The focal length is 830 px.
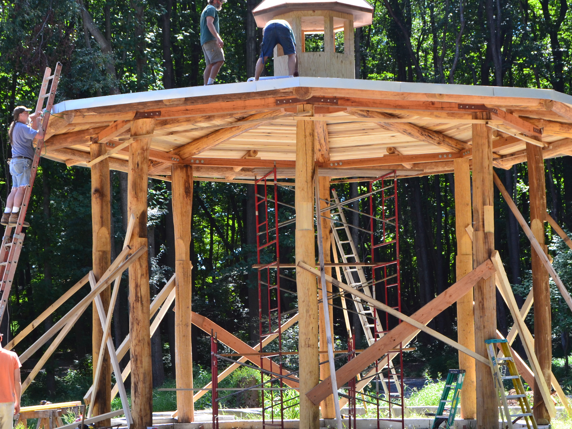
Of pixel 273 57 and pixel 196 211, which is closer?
pixel 273 57

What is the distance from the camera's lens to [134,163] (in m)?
12.1

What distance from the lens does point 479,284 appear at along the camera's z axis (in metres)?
11.5

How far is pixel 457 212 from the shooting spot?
14698 millimetres

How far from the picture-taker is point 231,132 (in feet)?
41.0

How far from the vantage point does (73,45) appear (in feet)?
81.6

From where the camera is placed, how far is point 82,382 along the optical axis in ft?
100.0

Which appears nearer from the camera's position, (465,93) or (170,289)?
(465,93)

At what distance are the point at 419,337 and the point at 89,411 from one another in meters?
28.2

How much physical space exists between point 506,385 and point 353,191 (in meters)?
17.1

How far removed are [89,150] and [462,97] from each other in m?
6.49

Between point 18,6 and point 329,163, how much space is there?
12390 millimetres

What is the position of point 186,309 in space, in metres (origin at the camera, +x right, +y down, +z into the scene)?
(-1.70, 1.63, 14.29)

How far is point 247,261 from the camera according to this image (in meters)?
32.2

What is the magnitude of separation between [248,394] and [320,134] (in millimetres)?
12671

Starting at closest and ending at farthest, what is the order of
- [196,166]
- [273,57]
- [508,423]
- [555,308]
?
[508,423] < [273,57] < [196,166] < [555,308]

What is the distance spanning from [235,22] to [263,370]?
25.6m

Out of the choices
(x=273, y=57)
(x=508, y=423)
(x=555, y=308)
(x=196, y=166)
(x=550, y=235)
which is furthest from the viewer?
(x=550, y=235)

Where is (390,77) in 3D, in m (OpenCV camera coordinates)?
(5.17, -6.78, 41.16)

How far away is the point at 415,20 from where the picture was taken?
137ft

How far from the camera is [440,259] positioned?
39.3m

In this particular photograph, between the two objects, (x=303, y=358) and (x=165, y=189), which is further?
(x=165, y=189)

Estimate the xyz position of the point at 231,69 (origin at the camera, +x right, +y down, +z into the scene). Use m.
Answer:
(-2.26, -6.07, 34.85)
